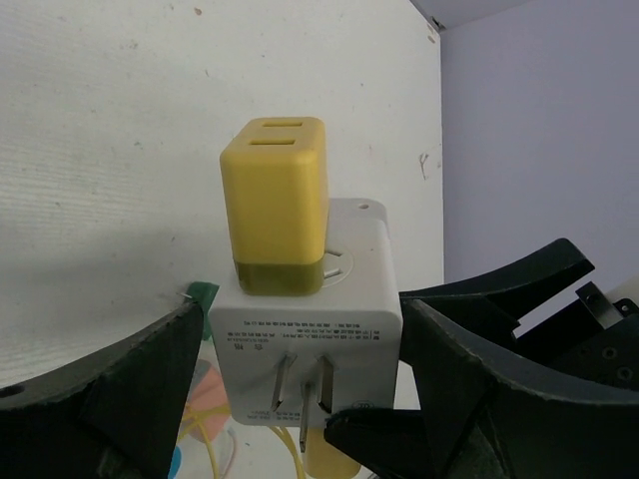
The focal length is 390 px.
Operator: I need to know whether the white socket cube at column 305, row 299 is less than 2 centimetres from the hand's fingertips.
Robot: no
